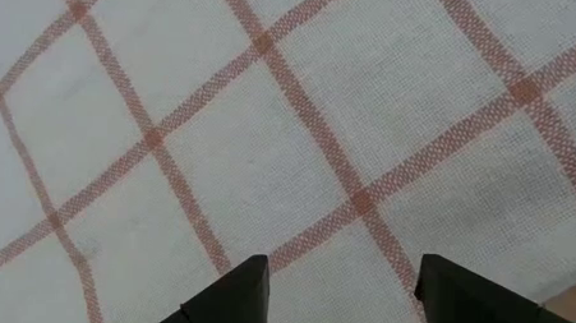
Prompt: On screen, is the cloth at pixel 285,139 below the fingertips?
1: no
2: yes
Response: 1

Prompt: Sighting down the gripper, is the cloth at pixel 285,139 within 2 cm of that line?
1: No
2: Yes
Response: 1

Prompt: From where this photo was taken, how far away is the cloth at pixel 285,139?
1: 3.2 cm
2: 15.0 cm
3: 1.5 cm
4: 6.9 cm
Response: 2

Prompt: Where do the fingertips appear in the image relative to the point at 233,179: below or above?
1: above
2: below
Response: 2

